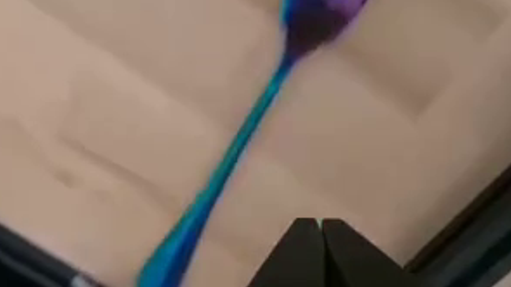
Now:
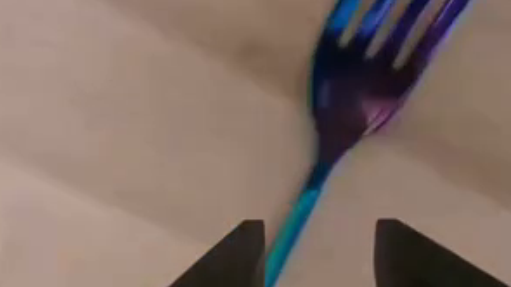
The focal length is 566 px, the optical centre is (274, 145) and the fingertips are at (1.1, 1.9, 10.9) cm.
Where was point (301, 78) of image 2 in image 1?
[277, 1]
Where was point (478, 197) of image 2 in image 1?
[392, 107]
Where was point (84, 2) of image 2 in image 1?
out of view
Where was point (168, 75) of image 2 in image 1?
out of view
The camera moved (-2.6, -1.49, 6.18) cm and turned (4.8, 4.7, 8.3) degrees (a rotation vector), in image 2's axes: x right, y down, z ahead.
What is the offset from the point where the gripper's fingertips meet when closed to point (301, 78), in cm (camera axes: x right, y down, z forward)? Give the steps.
Match in image 1: (277, 1)
Lens distortion: small
Without the rotation = (277, 1) rotated by (-4.8, -4.7, -8.3) degrees = (214, 54)
Shift in x = 214 - 301 = -87 px
Pixels from centre = 214 - 274 = -60 px
Depth = (focal length * move right - pixels from centre * move ahead) / shift = (566 * (-2.6) - (-60) * 6.18) / (-87) = (-1471.6 - (-370.8)) / (-87) = -1100.8 / (-87) = 12.7 cm
Right of the camera = (x - centre x) * depth / focal length = (301 - 274) * 12.7 / 566 = 0.6 cm
Down from the camera = (y - centre y) * depth / focal length = (78 - 145) * 12.7 / 566 = -1.5 cm
From the fingertips = (right, down, depth) - fingertips = (0.6, -1.5, 12.7) - (1.1, 1.9, 10.9) = (-0.5, -3.4, 1.8) cm
Between the fingers? no
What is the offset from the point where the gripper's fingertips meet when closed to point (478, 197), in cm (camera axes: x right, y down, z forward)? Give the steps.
Match in image 1: (392, 107)
Lens distortion: small
Without the rotation = (392, 107) rotated by (-4.8, -4.7, -8.3) degrees = (341, 141)
Shift in x = 341 - 478 = -137 px
Pixels from centre = 341 - 274 = 67 px
Depth = (focal length * move right - pixels from centre * move ahead) / shift = (566 * (-2.6) - 67 * 6.18) / (-137) = (-1471.6 - 414.06) / (-137) = -1885.66 / (-137) = 13.8 cm
Right of the camera = (x - centre x) * depth / focal length = (478 - 274) * 13.8 / 566 = 5.0 cm
Down from the camera = (y - centre y) * depth / focal length = (197 - 145) * 13.8 / 566 = 1.3 cm
From the fingertips = (right, down, depth) - fingertips = (5.0, 1.3, 13.8) - (1.1, 1.9, 10.9) = (3.9, -0.6, 2.9) cm
Between the fingers? no
